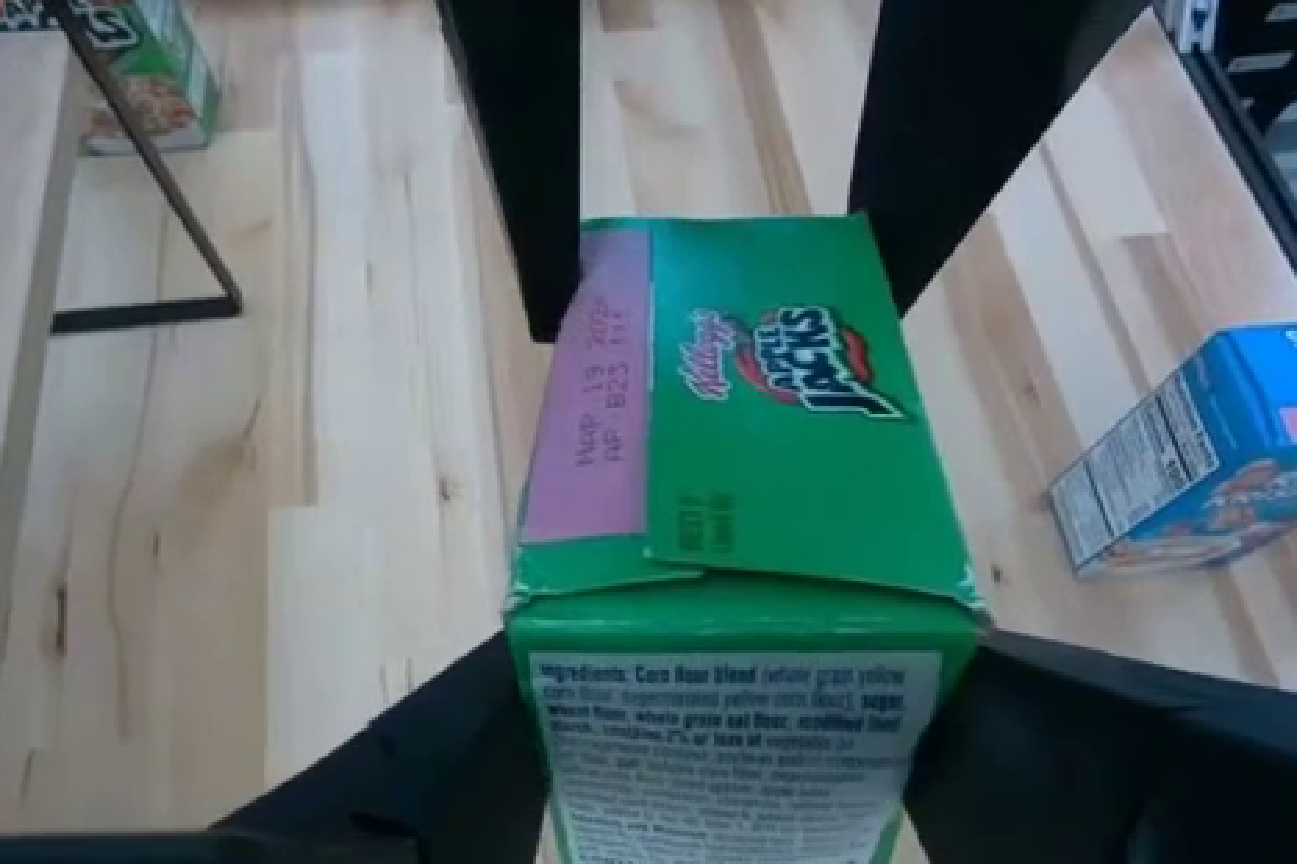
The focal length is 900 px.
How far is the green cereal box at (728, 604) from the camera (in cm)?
8.1
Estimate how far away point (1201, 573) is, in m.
0.375
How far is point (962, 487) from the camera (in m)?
0.389
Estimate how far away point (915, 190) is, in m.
0.121
